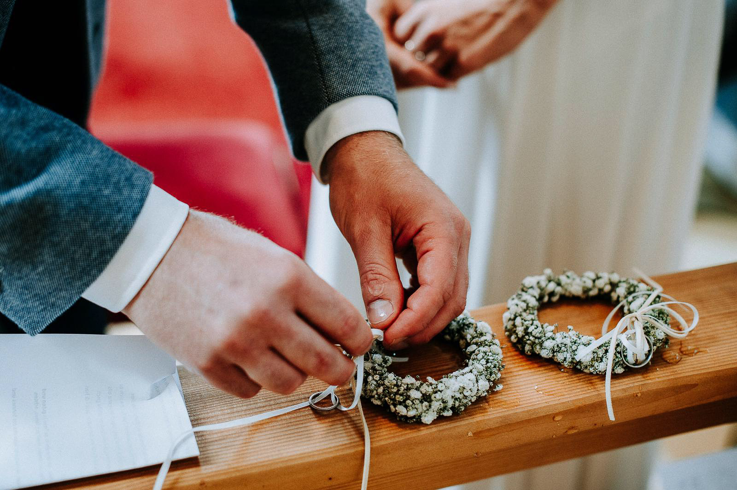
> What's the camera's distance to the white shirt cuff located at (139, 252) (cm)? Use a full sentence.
The white shirt cuff located at (139, 252) appears at a camera distance of 47.0 centimeters.
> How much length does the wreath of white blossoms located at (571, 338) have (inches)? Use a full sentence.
The span of the wreath of white blossoms located at (571, 338) along its longest direction is 4.7 inches.
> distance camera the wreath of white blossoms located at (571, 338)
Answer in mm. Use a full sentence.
The camera is separated from the wreath of white blossoms located at (571, 338) by 567 millimeters.
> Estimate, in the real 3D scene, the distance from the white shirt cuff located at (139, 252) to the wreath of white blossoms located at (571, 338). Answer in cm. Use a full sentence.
A straight line from the white shirt cuff located at (139, 252) to the wreath of white blossoms located at (571, 338) would be 29.4 centimeters long.
